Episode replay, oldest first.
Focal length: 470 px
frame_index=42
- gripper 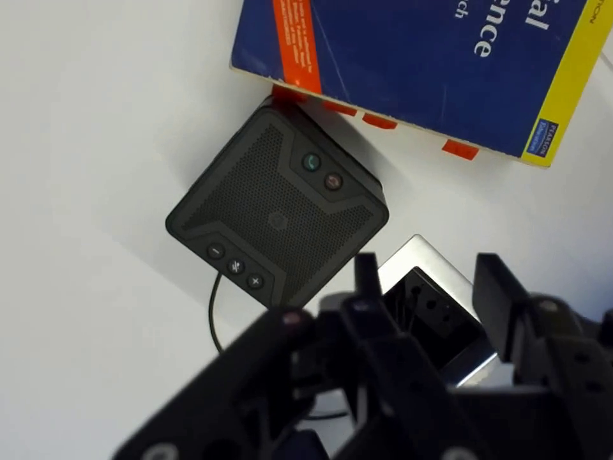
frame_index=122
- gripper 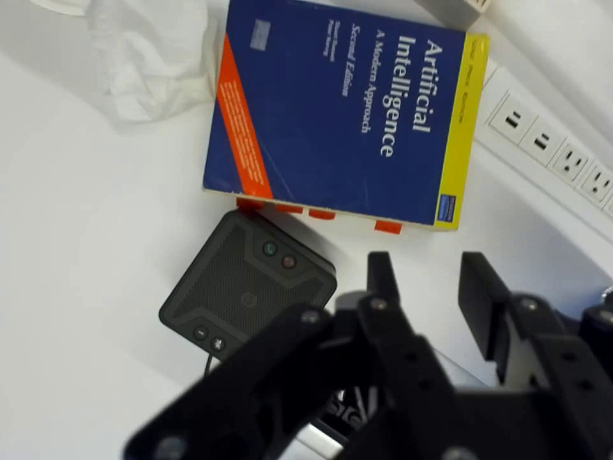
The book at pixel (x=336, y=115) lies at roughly 42.9cm from the camera.
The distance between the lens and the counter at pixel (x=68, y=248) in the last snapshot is 48.0cm.
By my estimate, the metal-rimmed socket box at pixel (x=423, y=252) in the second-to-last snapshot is 42.4cm from the camera.
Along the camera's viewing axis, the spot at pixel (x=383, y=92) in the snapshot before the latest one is 32.5cm out.
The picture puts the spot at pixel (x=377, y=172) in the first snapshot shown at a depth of 39.1cm.
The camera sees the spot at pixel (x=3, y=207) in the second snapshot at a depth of 47.9cm.
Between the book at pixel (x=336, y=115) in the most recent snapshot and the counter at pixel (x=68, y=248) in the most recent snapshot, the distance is 29.4cm.
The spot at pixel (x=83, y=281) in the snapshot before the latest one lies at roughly 44.2cm from the camera.
